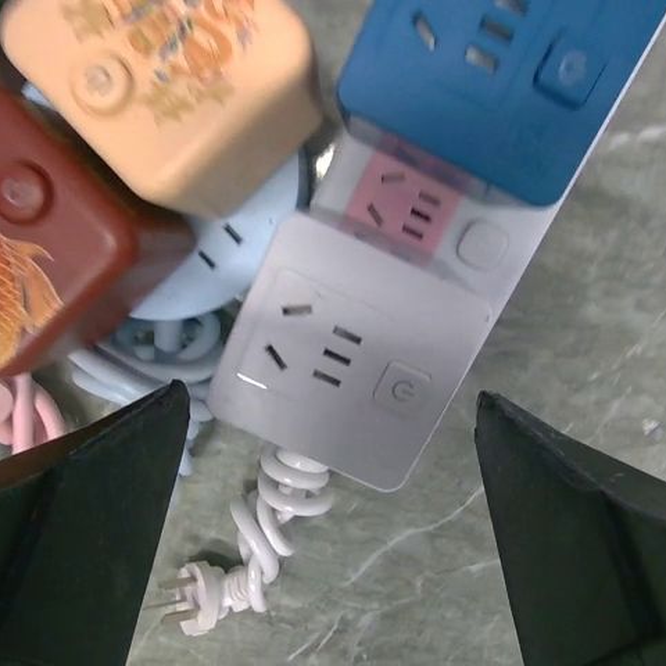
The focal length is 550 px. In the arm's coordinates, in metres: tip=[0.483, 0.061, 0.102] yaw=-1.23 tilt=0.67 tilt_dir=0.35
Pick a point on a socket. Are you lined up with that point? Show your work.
Socket: pixel (351, 347)
Where the gripper would land if lowered straight down: (330, 401)
Offset right in the image ~ 0.006 m
Offset up in the image ~ 0.017 m
Image right, in the arm's axes = (cos(yaw), sin(yaw)) = (cos(-1.23), sin(-1.23)) = (0.334, -0.942)
Image up, in the arm's axes = (-sin(yaw), cos(yaw)) = (0.942, 0.334)
Move = offset right * image right + offset up * image up = 0.006 * (0.334, -0.942) + 0.017 * (0.942, 0.334) = (0.018, 0.000) m
New position = tip + move = (0.483, 0.061) + (0.018, 0.000) = (0.501, 0.061) m
Length of the move = sqrt(0.018**2 + 0.000**2) = 0.018 m
Lined up (within 0.02 m)? 0.018 < 0.02, so yes
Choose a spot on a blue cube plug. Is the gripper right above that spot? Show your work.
Blue cube plug: pixel (507, 89)
Where the gripper would land if lowered straight down: (330, 401)
Offset right in the image ~ 0.040 m
Offset up in the image ~ 0.077 m
Image right, in the arm's axes = (cos(yaw), sin(yaw)) = (cos(-1.23), sin(-1.23)) = (0.334, -0.942)
Image up, in the arm's axes = (-sin(yaw), cos(yaw)) = (0.942, 0.334)
Move = offset right * image right + offset up * image up = 0.040 * (0.334, -0.942) + 0.077 * (0.942, 0.334) = (0.086, -0.012) m
New position = tip + move = (0.483, 0.061) + (0.086, -0.012) = (0.569, 0.049) m
Length of the move = sqrt(0.086**2 + (-0.012)**2) = 0.087 m
Lined up (within 0.02 m)? 0.087 >= 0.02, so no
